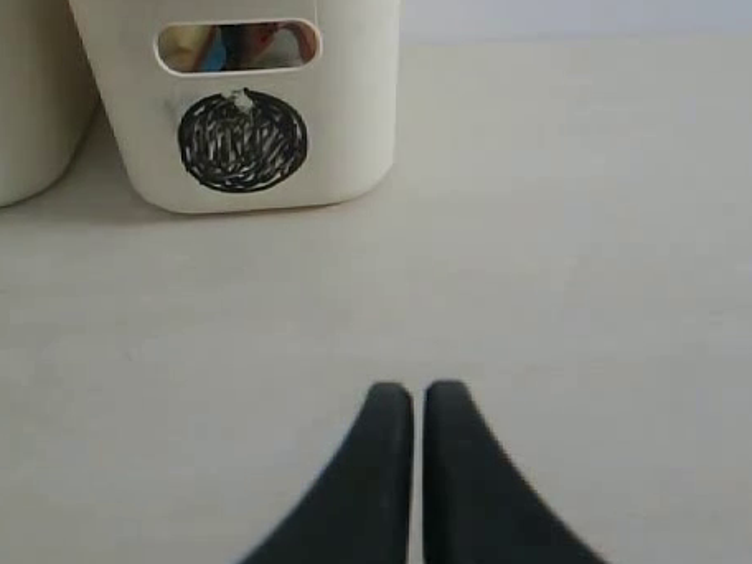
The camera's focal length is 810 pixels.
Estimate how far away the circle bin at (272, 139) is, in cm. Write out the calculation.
True size ≈ 15.9 cm
Edges: (81, 36), (398, 36)
Size in the image = 398 − 81 = 317 px
Depth = focal length × true size ÷ size in the image = 810 × 15.9 ÷ 317 = 40.6 cm
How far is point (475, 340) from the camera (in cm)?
38.3
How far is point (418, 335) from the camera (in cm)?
38.7
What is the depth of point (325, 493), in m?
0.084
